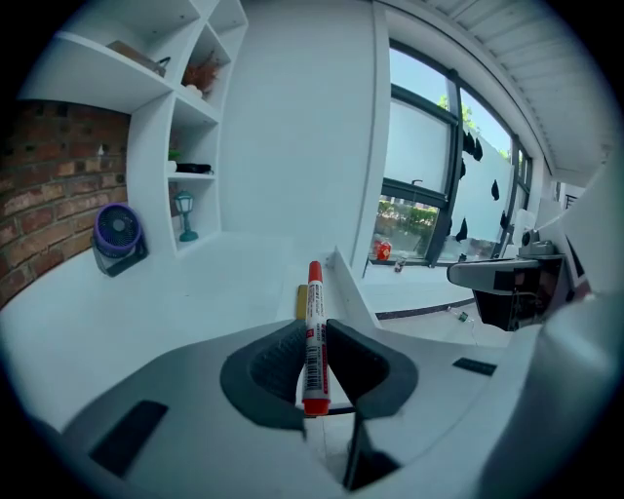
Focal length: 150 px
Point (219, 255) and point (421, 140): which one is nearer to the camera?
point (219, 255)

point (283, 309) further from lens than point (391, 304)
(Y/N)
N

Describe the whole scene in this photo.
A gripper with dark fingers holds a red and white marker upright in a bright, mostly white room. On the left are white shelves, a brick-patterned wall and a small purple-rimmed fan. On the right, large dark-framed windows let in daylight, and another piece of robotic-looking equipment stands nearby.

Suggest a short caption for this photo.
Gripper holding a marker in a white room

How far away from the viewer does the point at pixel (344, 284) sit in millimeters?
about 484 mm

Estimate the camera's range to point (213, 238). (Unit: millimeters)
about 538 mm

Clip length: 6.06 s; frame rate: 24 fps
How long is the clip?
The clip is 6.06 seconds long.

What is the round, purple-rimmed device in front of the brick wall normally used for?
It is a small fan, normally used to blow air and keep people cool.

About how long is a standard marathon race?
About 42.2 kilometres

